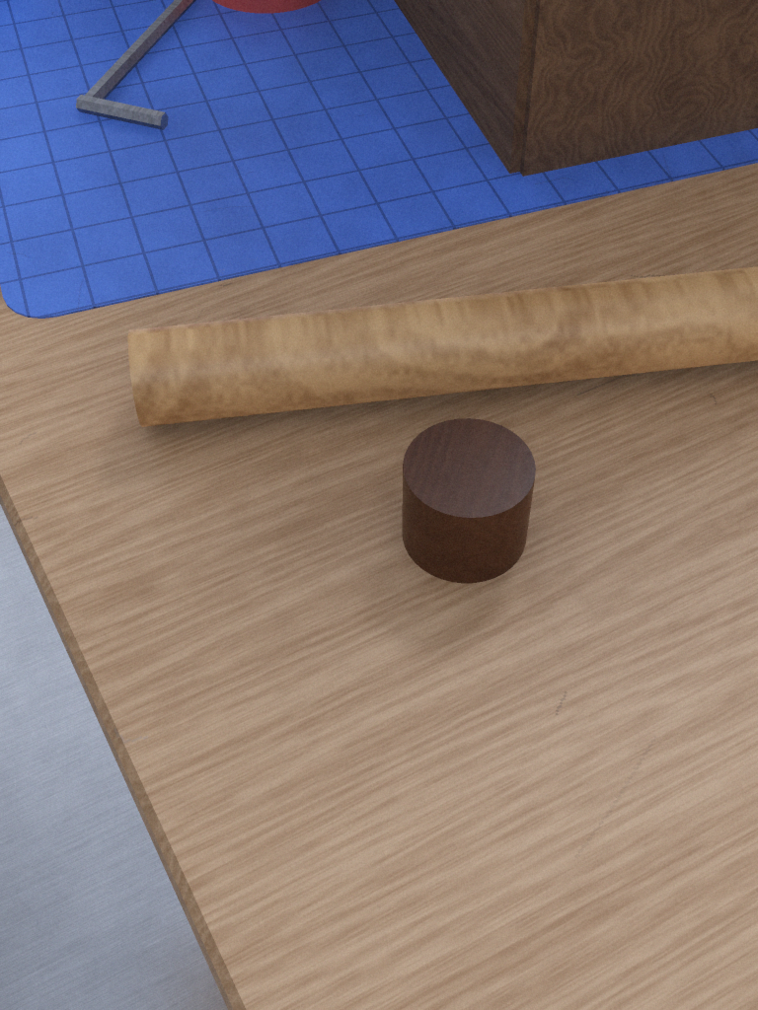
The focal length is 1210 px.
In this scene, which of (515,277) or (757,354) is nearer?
(757,354)

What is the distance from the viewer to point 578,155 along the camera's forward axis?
38.8 cm

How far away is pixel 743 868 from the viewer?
0.241 m

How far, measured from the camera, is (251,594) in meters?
0.285

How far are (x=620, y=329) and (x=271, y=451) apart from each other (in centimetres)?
9.5

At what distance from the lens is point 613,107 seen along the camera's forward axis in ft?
1.240

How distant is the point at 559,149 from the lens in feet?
1.259

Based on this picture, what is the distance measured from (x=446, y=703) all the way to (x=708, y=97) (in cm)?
23.0

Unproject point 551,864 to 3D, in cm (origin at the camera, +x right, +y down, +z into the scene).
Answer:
(3.4, 7.2, 24.2)

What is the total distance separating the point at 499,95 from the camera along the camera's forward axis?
380 mm

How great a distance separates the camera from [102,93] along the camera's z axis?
0.413m

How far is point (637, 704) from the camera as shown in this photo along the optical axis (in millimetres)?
265

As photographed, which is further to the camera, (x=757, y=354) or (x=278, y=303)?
(x=278, y=303)

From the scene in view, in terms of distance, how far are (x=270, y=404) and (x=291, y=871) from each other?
12.0 cm

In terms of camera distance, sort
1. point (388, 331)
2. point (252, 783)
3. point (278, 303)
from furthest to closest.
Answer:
point (278, 303)
point (388, 331)
point (252, 783)

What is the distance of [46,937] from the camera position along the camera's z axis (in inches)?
44.87

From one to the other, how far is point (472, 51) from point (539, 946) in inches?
11.11

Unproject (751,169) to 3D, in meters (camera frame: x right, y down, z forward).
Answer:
(0.120, -0.108, 0.390)

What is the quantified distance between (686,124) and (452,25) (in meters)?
0.084

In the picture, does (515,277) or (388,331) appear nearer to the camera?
(388,331)

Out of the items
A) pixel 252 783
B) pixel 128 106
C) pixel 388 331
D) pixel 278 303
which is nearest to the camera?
pixel 252 783

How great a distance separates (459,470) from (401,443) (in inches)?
1.64

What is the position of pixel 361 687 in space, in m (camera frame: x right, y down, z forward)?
(-0.004, 0.040, 0.268)
